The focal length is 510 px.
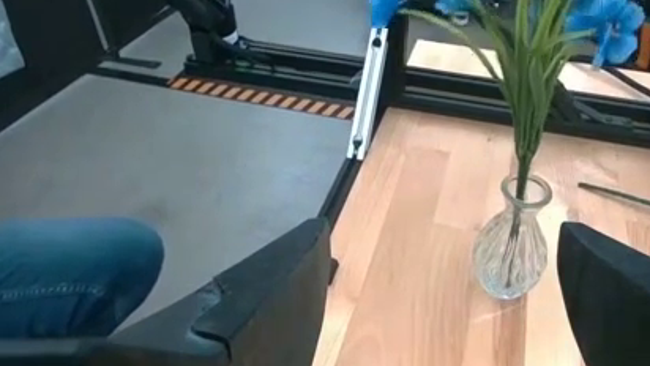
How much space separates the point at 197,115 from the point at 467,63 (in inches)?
61.90

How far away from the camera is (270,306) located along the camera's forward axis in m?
0.071

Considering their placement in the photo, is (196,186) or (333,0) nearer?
(196,186)

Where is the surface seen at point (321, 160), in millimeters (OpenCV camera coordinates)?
(-8, -83, 1845)

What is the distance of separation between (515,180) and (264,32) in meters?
2.364

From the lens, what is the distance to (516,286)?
407mm

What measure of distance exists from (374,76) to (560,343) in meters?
0.333

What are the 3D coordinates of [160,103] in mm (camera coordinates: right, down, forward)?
(-660, -328, 2176)

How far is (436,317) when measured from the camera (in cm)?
41.4

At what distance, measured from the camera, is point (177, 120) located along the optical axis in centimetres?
207.3

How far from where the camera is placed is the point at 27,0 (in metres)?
2.052

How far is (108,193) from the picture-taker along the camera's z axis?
1789mm

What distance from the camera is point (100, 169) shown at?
6.173 ft

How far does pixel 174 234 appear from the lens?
5.347ft

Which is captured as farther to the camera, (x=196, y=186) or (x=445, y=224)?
(x=196, y=186)

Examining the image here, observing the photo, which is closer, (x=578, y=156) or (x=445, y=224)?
(x=445, y=224)

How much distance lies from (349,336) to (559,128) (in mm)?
358

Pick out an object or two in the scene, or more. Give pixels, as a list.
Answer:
- clear glass vase (511, 245)
